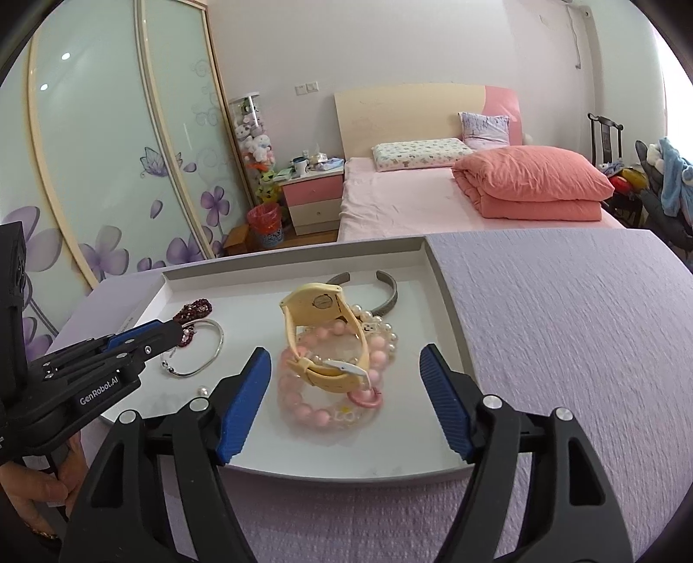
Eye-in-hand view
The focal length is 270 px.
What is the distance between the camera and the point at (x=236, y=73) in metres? Around 1.516 m.
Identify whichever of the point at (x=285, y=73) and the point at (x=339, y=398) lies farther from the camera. That's the point at (x=285, y=73).
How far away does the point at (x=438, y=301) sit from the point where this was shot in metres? Somewhere near 0.205 m.
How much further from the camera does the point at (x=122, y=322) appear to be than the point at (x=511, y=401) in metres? 0.143 m, approximately.
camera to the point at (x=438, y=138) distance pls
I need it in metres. Maybe 1.736 m.
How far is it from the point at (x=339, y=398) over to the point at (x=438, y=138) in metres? They're about 2.087 m apart.
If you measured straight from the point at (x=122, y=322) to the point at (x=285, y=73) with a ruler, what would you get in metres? I'd say 2.081 m.
